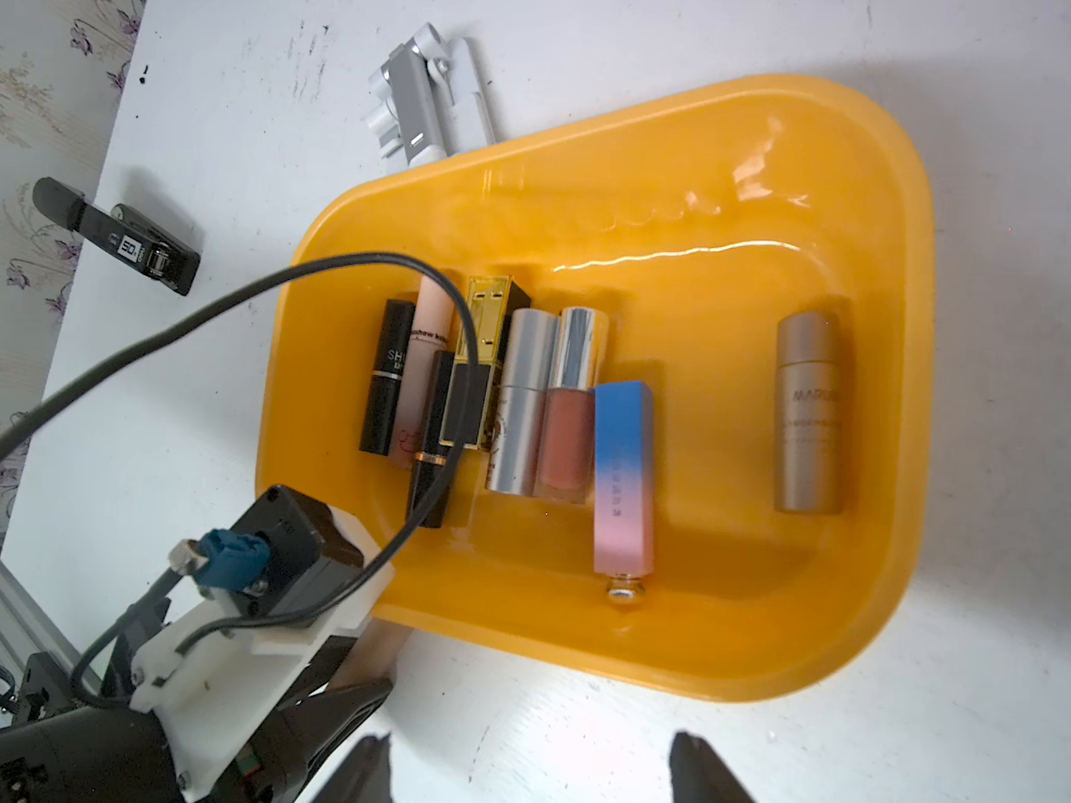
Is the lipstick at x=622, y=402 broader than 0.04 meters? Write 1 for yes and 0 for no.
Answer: 0
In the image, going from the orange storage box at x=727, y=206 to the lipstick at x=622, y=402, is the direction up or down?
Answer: down
